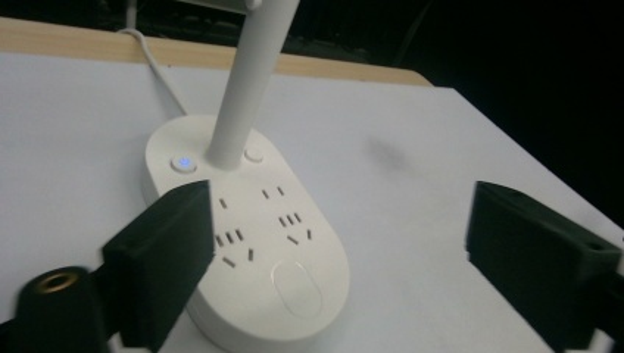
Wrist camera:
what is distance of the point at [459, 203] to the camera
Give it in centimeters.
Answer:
37.7 cm, roughly.
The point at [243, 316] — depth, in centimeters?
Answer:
It's roughly 15.8 cm from the lens.
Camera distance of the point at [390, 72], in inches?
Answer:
Depth: 25.8 in.
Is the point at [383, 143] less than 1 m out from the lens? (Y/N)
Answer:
Y.
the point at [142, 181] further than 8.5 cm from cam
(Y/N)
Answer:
Y.
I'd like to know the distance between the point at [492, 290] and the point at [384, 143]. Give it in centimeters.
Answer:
It's about 19.7 cm.
